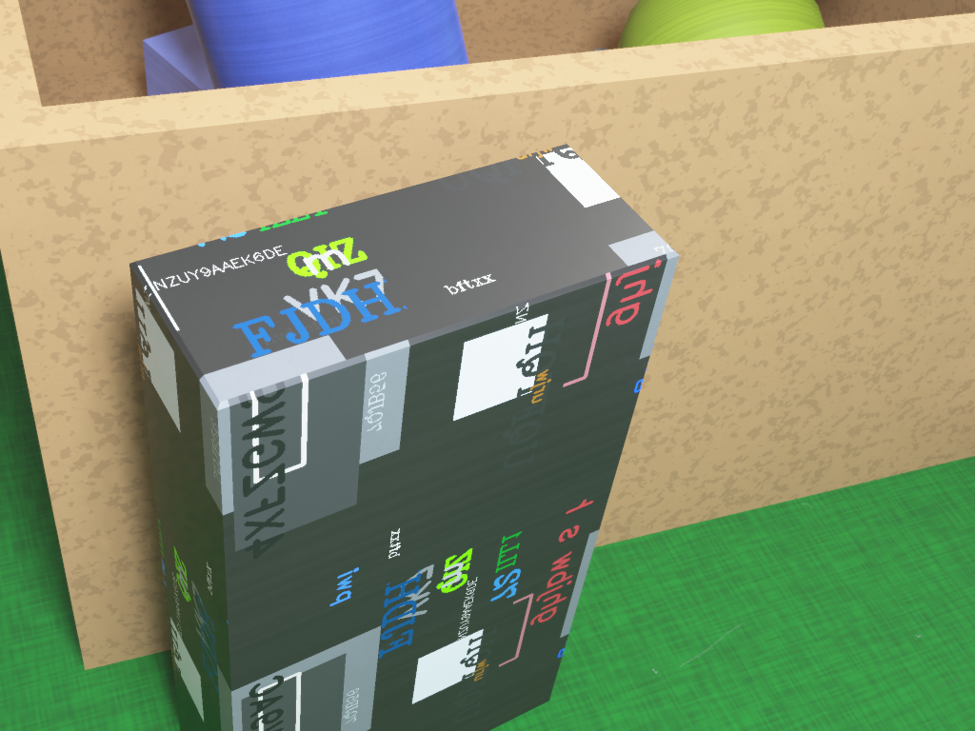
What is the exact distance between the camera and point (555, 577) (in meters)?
0.300

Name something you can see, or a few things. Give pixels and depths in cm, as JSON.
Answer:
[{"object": "box", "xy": [393, 444], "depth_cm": 22.8}]

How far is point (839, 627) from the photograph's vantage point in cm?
38.0

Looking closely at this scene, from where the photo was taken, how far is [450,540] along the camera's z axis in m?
0.262

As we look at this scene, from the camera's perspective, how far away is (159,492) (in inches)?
10.10

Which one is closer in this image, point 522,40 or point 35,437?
point 35,437

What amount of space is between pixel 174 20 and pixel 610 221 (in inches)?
13.92

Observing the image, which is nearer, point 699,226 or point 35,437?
point 699,226

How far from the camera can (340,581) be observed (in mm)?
249

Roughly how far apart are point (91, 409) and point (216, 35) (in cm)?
16.8

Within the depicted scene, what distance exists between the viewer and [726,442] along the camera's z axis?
374 millimetres

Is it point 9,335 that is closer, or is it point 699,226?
point 699,226

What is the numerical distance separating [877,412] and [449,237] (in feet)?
0.687

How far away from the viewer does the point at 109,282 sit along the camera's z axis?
0.825ft

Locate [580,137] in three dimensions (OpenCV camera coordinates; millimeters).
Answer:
(20, -48, 269)

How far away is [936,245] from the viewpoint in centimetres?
34.2

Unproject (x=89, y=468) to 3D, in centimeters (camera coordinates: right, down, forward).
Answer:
(-9.0, 2.3, 28.7)

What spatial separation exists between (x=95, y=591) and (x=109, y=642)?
2.4 cm
